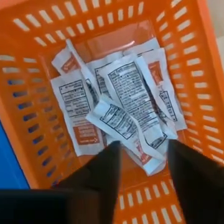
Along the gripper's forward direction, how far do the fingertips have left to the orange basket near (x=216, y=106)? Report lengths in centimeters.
1.0 cm
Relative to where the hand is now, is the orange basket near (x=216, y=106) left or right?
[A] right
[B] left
[A]
